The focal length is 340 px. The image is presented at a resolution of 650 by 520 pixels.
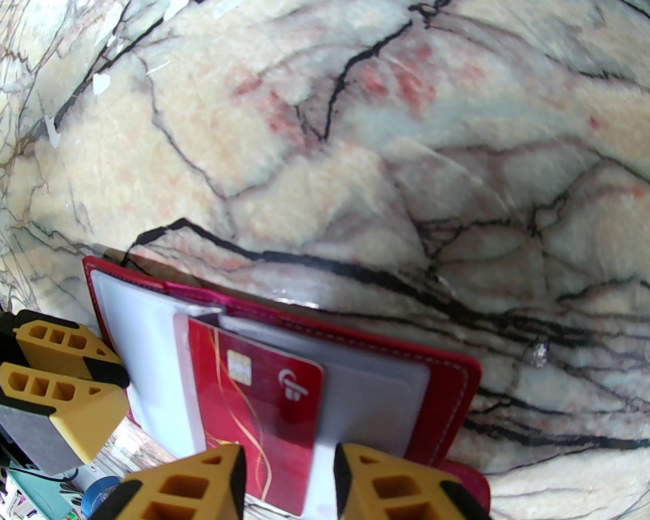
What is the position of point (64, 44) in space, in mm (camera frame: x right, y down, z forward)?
(-124, -118, 119)

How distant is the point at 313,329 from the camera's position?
0.296ft

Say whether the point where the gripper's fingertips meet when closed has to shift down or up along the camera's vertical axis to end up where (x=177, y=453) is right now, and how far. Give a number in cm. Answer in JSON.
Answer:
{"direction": "down", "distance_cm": 4.9}

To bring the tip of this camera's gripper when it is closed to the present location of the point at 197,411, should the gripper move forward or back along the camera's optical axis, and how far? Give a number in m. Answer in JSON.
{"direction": "forward", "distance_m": 0.031}

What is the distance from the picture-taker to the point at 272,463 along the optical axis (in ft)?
0.357

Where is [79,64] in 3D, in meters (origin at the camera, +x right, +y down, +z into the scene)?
(-0.102, -0.095, 0.115)

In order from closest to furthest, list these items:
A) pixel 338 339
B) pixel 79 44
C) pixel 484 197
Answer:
1. pixel 484 197
2. pixel 338 339
3. pixel 79 44

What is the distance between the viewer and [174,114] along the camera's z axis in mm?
96

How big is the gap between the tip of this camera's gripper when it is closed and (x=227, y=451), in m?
0.023

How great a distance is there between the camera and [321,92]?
7.5 centimetres

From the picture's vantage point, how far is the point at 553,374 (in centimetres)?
6.5

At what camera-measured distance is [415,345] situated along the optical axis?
0.080 meters

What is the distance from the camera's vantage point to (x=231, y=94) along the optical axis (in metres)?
0.086

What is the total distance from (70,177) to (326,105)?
133mm

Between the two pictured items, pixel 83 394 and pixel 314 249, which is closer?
pixel 314 249

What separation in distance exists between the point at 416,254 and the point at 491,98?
0.041 metres

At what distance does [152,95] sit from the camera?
9.9 cm

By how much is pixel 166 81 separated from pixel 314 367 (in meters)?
0.099

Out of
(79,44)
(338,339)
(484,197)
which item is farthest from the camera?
(79,44)

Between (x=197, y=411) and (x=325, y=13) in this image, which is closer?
(x=325, y=13)

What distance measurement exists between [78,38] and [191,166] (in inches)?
4.44

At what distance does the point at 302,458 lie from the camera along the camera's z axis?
10.1 cm

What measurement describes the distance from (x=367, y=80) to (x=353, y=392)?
3.06 inches

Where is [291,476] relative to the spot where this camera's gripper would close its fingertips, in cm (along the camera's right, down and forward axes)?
(-0.3, 2.9, 1.7)

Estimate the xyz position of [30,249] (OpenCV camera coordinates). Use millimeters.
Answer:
(-191, -9, 190)

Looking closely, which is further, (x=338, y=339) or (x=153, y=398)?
(x=153, y=398)

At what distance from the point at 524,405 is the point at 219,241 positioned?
10.2cm
